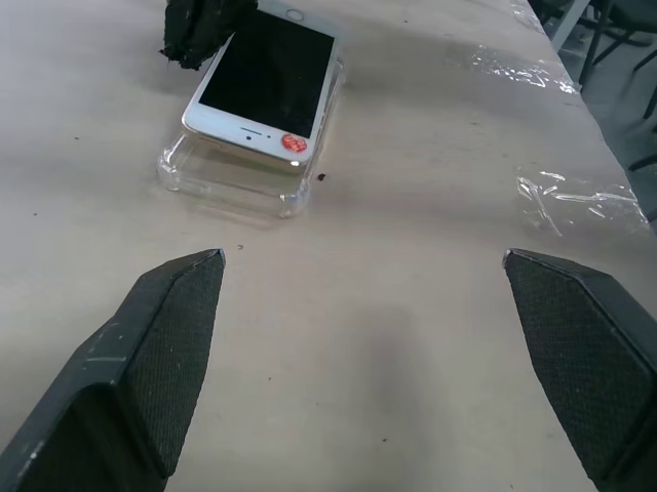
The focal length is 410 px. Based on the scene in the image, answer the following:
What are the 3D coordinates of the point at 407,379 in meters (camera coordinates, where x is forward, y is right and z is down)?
(0.121, 0.023, 0.039)

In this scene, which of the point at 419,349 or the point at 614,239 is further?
the point at 614,239

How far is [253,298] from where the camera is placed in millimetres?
131

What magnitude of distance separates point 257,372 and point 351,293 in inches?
1.62

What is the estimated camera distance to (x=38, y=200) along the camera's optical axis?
0.464 ft

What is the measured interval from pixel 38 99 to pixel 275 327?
0.151 meters

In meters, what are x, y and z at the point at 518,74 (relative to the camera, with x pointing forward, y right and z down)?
(0.274, 0.130, -0.119)

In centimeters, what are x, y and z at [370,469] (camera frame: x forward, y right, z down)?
(10.3, 1.1, 5.7)

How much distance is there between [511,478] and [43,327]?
134 millimetres

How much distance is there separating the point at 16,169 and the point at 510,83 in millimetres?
273

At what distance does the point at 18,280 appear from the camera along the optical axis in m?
0.120

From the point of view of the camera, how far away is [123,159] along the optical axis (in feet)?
0.533

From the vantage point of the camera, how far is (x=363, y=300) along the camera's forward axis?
5.37 inches

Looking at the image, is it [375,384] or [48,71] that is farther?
[48,71]

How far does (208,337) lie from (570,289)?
0.249ft

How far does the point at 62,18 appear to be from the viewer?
0.707 ft

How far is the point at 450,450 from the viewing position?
0.109 m

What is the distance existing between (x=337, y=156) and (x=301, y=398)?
11.3 cm

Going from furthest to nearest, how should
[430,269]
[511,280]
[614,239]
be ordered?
[614,239]
[430,269]
[511,280]

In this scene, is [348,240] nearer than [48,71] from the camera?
Yes

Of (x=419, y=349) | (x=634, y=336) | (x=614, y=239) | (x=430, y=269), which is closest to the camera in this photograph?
(x=634, y=336)

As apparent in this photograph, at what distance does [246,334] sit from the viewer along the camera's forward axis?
0.400 feet

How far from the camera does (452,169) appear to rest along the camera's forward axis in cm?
19.2
